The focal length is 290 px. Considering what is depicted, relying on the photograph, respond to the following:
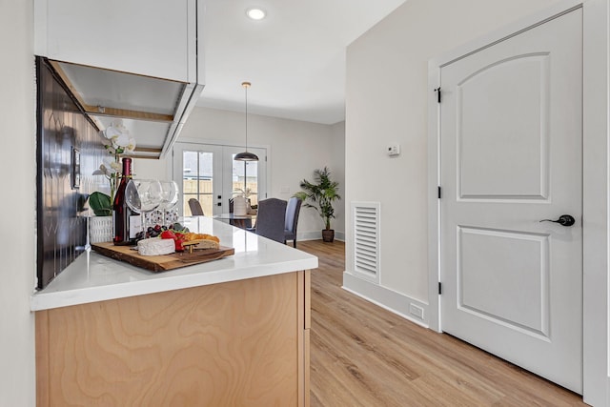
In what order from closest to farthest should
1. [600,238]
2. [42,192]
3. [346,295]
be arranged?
1. [42,192]
2. [600,238]
3. [346,295]

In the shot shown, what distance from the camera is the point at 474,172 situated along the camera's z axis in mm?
1926

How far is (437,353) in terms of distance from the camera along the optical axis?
6.10ft

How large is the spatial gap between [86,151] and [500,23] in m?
2.30

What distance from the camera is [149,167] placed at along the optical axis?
498 centimetres

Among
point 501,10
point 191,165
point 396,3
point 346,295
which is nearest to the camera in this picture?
point 501,10

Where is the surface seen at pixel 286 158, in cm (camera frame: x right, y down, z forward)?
(-40, -96, 626)

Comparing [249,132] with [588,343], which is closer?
[588,343]

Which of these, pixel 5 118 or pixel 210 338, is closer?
pixel 5 118

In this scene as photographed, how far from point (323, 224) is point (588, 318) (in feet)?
17.9

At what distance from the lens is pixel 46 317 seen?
62cm

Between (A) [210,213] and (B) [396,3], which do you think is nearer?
(B) [396,3]

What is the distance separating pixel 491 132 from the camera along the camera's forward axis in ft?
5.99

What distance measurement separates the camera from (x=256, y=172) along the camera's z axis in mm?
5898

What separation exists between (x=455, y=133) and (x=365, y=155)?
38.6 inches

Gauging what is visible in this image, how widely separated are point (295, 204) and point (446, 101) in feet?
8.62

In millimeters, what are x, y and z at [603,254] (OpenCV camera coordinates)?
(1390, 235, 1363)

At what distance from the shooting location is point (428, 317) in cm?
221

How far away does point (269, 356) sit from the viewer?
867 mm

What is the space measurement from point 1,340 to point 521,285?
2.13 meters

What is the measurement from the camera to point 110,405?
68 cm

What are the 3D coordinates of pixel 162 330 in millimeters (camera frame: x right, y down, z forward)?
(-356, 317, 732)

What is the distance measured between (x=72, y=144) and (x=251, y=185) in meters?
4.96
